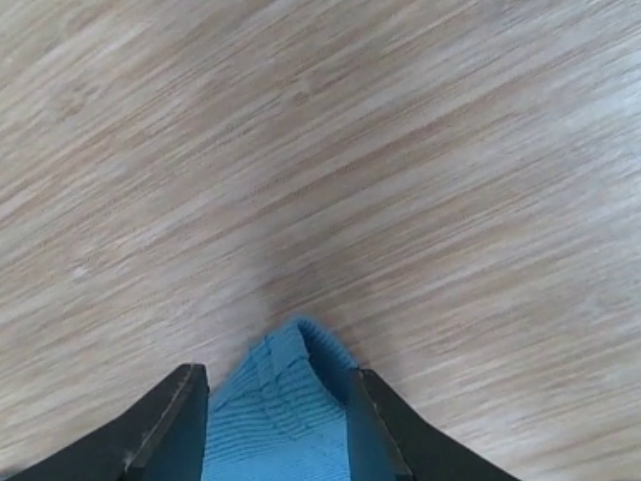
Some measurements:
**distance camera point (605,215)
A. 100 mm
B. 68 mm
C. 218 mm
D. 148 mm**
D.

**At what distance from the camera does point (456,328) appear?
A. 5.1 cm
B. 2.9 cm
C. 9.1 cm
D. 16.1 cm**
D.

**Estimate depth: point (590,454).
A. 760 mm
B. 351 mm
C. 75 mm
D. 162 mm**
D.

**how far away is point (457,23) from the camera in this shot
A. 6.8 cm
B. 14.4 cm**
B.

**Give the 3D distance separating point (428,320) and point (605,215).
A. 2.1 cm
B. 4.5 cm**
B.

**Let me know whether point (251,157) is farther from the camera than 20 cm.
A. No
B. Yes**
A.

